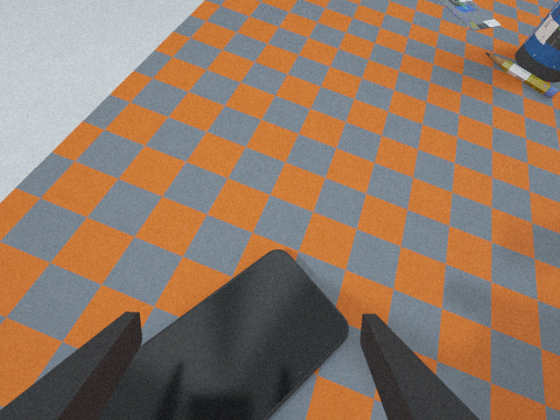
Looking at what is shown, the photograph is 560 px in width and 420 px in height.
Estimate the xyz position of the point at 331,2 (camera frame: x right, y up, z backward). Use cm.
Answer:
(6.2, 25.2, -40.0)

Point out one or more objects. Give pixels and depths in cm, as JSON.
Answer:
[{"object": "card", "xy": [471, 14], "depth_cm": 43.7}, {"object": "phone", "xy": [234, 349], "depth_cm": 18.2}, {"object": "pencil", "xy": [524, 76], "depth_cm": 36.8}]

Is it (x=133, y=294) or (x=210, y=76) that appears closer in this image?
(x=133, y=294)

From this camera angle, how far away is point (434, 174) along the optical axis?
28.2cm

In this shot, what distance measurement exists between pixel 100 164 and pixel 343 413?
0.227 m

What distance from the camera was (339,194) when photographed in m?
0.256

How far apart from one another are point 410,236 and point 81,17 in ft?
5.042

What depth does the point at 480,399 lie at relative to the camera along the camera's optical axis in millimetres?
196

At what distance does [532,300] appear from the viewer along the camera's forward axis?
0.235 meters

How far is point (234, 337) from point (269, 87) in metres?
0.223

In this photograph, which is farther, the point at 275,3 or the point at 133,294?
the point at 275,3

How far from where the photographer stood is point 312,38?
0.357 meters

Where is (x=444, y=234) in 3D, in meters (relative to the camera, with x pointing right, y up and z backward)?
(0.126, -0.019, -0.252)

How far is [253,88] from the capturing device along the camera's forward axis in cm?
30.2

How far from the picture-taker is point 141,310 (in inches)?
7.59

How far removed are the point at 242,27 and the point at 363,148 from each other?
188 millimetres

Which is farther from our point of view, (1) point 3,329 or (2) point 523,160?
(2) point 523,160

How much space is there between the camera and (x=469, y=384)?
0.200 metres
